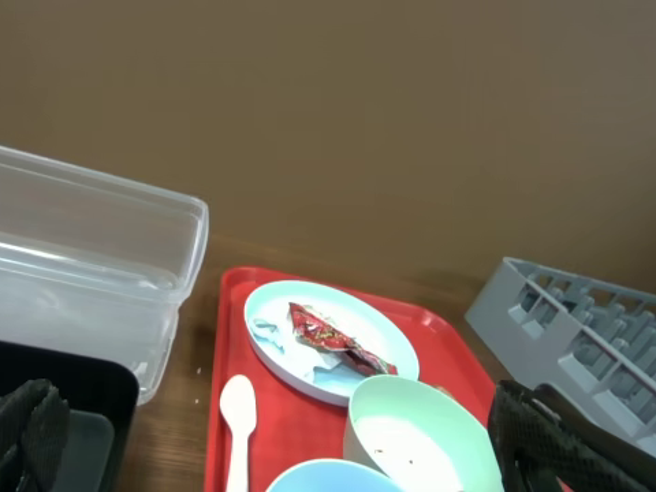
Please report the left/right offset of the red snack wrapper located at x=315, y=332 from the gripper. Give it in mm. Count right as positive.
+34
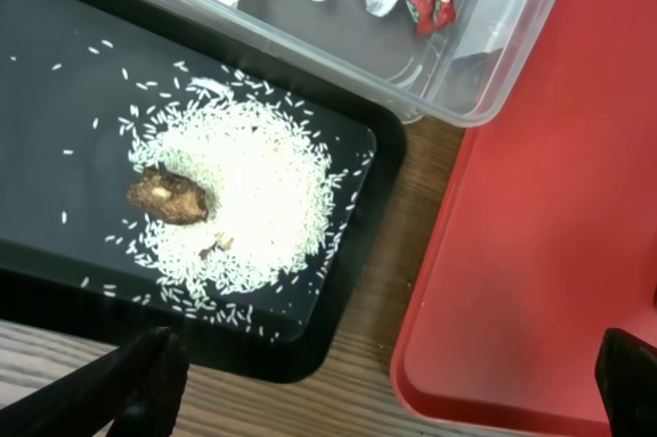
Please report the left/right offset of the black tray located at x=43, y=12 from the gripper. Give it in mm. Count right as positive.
-198
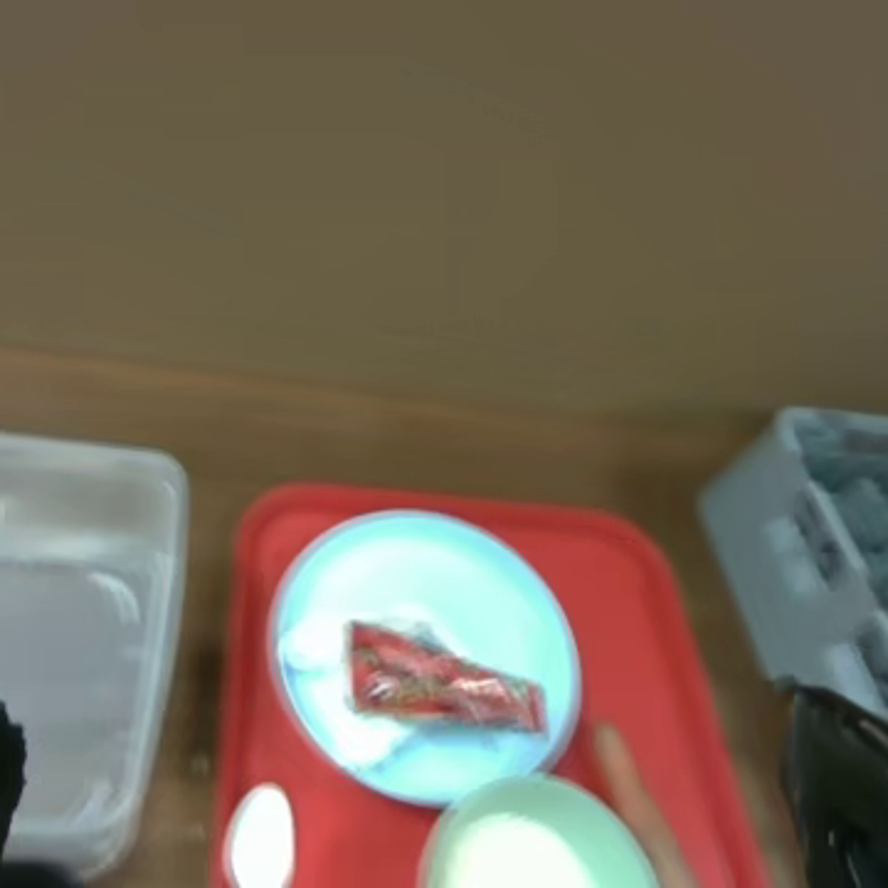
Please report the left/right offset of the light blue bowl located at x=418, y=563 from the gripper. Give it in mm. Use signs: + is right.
+11
